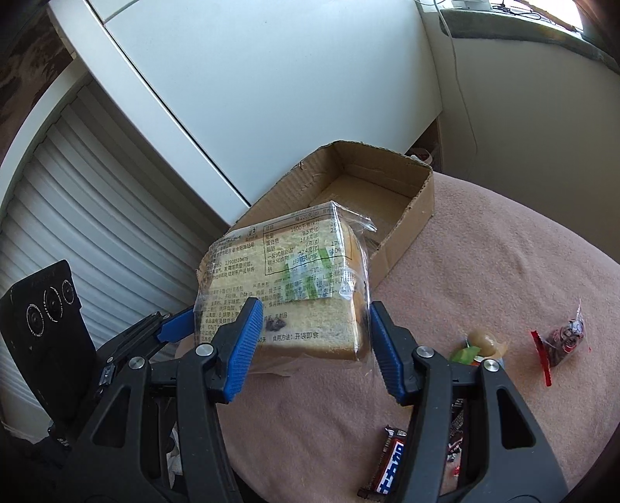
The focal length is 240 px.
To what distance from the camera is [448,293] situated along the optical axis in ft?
0.646

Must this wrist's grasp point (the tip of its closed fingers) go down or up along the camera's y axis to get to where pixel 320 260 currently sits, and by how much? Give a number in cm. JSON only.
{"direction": "up", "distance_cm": 2.9}

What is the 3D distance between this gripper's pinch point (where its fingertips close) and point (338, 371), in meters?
0.110

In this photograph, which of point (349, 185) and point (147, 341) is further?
point (349, 185)

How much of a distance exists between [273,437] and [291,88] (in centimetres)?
42.0

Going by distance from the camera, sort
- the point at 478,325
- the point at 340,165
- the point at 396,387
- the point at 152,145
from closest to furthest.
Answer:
the point at 396,387, the point at 478,325, the point at 152,145, the point at 340,165

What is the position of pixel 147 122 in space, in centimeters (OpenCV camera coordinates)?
(-17.4, -13.1, 18.5)

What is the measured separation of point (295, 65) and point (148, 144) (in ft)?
0.717

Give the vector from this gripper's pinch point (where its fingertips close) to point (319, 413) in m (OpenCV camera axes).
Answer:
(0.006, 0.119, 0.052)

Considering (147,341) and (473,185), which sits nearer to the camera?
(147,341)

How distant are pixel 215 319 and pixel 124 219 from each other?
33.1cm

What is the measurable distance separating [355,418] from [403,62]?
61.0 centimetres

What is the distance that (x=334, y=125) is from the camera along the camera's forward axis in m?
0.356

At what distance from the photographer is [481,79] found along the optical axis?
36.2 centimetres

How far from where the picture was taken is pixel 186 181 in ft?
0.806

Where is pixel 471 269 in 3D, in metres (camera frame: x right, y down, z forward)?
(0.156, 0.023, 0.197)

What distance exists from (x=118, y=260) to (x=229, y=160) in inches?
11.40

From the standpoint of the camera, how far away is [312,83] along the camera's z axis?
295mm

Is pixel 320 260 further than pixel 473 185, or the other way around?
pixel 473 185

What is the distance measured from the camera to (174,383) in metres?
0.061

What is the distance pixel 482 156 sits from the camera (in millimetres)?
533

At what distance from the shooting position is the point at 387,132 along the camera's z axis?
1.465 feet

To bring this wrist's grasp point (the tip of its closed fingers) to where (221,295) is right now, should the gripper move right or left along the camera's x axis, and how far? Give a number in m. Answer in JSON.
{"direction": "left", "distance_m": 0.058}

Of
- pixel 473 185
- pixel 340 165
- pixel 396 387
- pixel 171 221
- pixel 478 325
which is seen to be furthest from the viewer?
pixel 171 221

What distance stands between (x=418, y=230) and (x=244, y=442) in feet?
0.976

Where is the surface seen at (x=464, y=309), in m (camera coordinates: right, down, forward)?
(0.140, 0.058, 0.181)

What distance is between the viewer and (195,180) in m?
0.253
